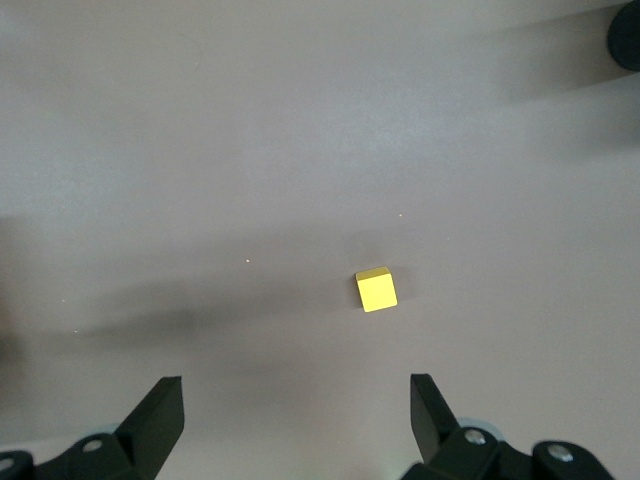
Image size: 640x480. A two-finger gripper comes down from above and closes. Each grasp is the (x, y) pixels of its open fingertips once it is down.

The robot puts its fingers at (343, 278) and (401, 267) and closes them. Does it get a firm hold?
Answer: Yes

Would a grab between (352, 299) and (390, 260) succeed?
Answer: Yes

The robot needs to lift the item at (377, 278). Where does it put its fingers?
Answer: [[353, 292], [397, 281]]

